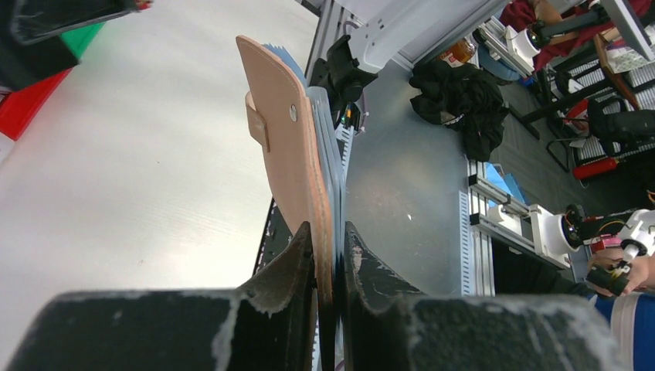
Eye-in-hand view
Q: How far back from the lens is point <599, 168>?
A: ~370.3 centimetres
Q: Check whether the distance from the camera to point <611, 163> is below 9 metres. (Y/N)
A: Y
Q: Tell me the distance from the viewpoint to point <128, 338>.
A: ~3.2 centimetres
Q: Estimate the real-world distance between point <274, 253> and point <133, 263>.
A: ~18.8 centimetres
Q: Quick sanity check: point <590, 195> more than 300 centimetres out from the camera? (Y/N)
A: Y
